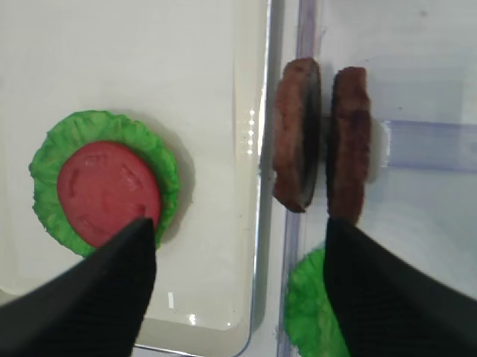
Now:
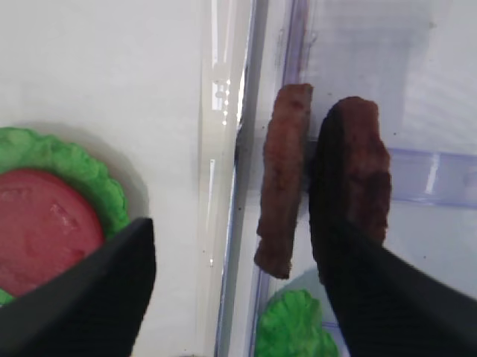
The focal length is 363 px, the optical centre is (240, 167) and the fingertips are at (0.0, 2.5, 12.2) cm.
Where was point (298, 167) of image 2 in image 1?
[299, 112]
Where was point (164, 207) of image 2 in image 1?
[207, 176]
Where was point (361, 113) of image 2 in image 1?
[350, 74]
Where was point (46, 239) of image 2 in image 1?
[117, 197]
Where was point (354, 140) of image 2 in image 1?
[342, 91]
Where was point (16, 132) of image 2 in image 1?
[96, 114]
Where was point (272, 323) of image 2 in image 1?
[301, 281]
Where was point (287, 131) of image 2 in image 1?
[290, 85]
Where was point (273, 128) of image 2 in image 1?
[281, 85]
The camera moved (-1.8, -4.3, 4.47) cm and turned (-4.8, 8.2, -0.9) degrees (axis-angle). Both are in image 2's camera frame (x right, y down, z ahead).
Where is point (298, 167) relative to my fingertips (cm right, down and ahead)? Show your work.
In image 1: (299, 112)
Lens distortion: small
Without the rotation = (299, 112) rotated by (4.8, -8.2, 0.9) degrees = (248, 82)
Disparity in y = 82 - 167 = -85 px
Pixels from centre = 82 - 167 = -85 px
Depth = (focal length * move down - pixels from centre * move ahead) / disparity = (363 * (-4.3) - (-85) * 4.47) / (-85) = (-1560.9 - (-379.95)) / (-85) = -1180.95 / (-85) = 13.9 cm
Right of the camera = (x - centre x) * depth / focal length = (298 - 240) * 13.9 / 363 = 2.2 cm
Down from the camera = (y - centre y) * depth / focal length = (167 - 167) * 13.9 / 363 = 0.0 cm
From the fingertips = (right, down, depth) - fingertips = (2.2, 0.0, 13.9) - (0.0, 2.5, 12.2) = (2.2, -2.5, 1.7) cm
Between the fingers? no
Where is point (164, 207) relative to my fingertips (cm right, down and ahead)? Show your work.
In image 1: (207, 176)
Lens distortion: small
Without the rotation = (207, 176) rotated by (4.8, -8.2, 0.9) degrees = (154, 144)
Disparity in y = 144 - 207 = -63 px
Pixels from centre = 144 - 167 = -23 px
Depth = (focal length * move down - pixels from centre * move ahead) / disparity = (363 * (-4.3) - (-23) * 4.47) / (-63) = (-1560.9 - (-102.81)) / (-63) = -1458.09 / (-63) = 23.1 cm
Right of the camera = (x - centre x) * depth / focal length = (164 - 240) * 23.1 / 363 = -4.8 cm
Down from the camera = (y - centre y) * depth / focal length = (207 - 167) * 23.1 / 363 = 2.5 cm
From the fingertips = (right, down, depth) - fingertips = (-4.8, 2.5, 23.1) - (0.0, 2.5, 12.2) = (-4.8, 0.0, 10.9) cm
Between the fingers? no
